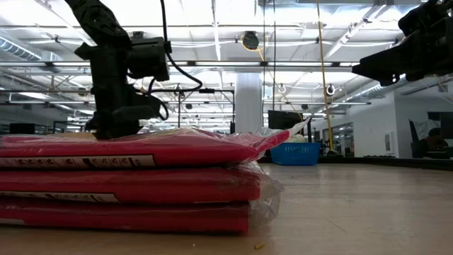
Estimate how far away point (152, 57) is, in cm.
39.4
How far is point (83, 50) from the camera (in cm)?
38.9
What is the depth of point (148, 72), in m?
0.408
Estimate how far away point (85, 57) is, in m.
0.405
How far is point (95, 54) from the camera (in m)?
0.383
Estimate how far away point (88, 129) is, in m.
0.439
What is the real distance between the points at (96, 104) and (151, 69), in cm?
10.9
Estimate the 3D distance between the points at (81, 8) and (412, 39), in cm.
52.4
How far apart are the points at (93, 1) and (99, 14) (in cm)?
3.2
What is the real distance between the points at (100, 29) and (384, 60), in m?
0.457
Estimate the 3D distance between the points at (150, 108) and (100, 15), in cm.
18.1
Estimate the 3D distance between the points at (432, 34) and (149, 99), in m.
0.473
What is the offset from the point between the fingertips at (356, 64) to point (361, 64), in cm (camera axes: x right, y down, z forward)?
1.8, -0.3, 1.6
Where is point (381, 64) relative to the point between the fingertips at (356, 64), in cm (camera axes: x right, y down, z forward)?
2.1, 0.9, -3.5
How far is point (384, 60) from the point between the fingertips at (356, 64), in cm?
4.4
